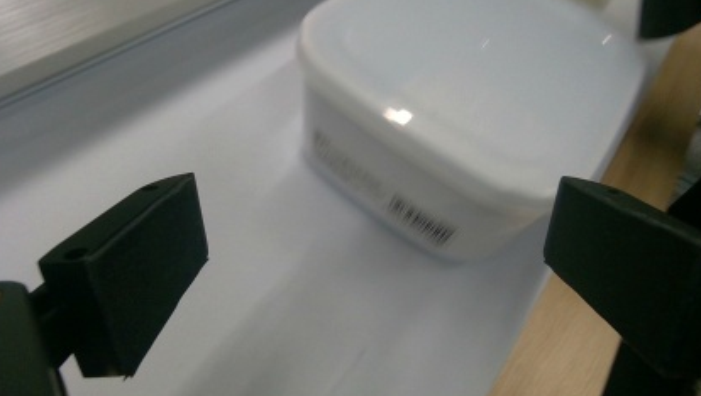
The difference in camera distance, point (x=104, y=33) minus point (x=459, y=58), is 4.8 cm.
Depth-wise, of point (x=427, y=278) and the container at (x=464, y=104), the nearer is the container at (x=464, y=104).
The actual distance between point (x=104, y=33) and the container at (x=464, y=104) is close to 18.1 cm.
Between point (x=410, y=161) and point (x=256, y=224), the one that comes first in depth is point (x=410, y=161).
Seen from the camera, point (x=322, y=307) lies at a depth of 14.4 cm.
From the viewpoint of this photo, point (x=469, y=154) is 11.0 cm away.
As the crow flies, point (x=322, y=307) to point (x=256, y=224) is 4.5 cm.
